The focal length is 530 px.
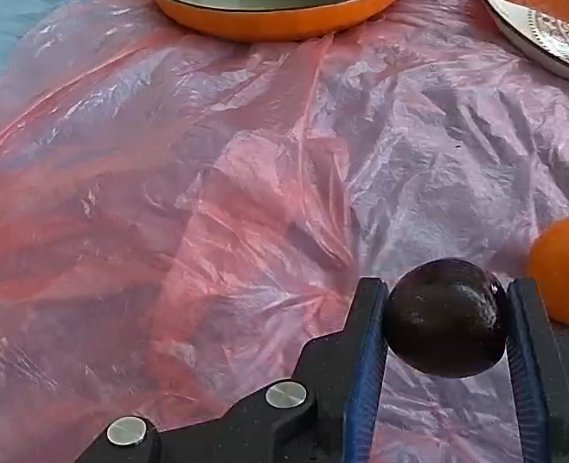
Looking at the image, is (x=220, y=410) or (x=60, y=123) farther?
(x=60, y=123)

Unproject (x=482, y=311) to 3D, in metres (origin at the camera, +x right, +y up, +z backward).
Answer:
(0.039, -0.017, -0.101)

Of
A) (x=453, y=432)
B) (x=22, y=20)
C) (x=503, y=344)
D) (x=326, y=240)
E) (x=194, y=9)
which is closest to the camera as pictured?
(x=503, y=344)

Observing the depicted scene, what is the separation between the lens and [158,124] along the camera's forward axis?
0.212 meters

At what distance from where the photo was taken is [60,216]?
0.584ft

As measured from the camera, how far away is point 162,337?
0.499 ft

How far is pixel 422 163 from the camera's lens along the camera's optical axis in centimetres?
20.1

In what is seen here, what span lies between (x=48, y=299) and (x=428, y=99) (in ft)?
0.568

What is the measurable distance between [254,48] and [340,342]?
199 mm

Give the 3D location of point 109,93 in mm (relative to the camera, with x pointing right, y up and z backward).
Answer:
(-83, 58, -228)

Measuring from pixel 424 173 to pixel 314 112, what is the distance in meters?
0.052

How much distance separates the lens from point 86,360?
0.147 meters

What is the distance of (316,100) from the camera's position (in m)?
0.221

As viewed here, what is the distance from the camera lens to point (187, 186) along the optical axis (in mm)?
185

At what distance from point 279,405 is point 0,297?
0.119 metres

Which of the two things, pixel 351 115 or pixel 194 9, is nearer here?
pixel 351 115

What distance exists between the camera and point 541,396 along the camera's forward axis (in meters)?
0.077
